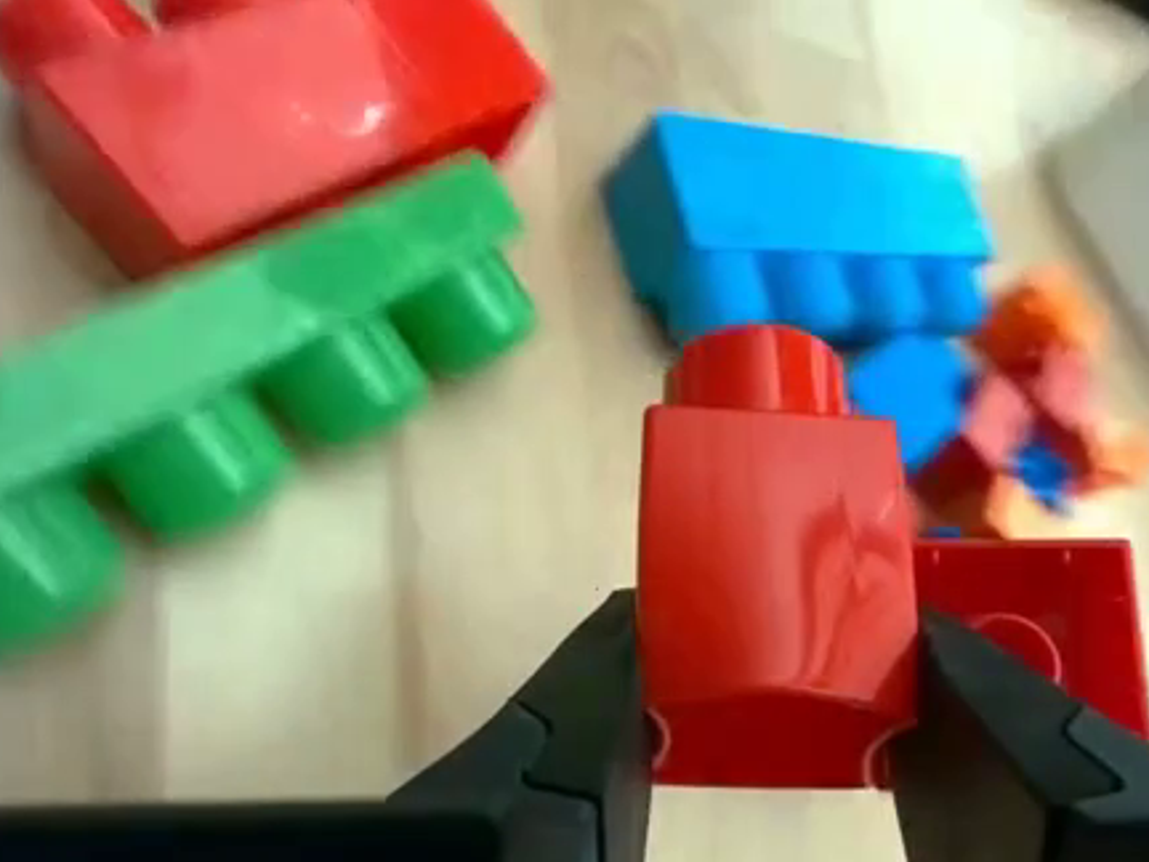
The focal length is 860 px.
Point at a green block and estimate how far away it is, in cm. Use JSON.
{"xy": [296, 339], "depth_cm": 15.8}
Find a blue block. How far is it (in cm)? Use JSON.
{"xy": [809, 232], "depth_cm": 24.0}
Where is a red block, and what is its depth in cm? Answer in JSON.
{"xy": [214, 123], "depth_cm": 15.9}
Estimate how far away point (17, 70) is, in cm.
15.7
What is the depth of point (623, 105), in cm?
26.2
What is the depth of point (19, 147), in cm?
17.1
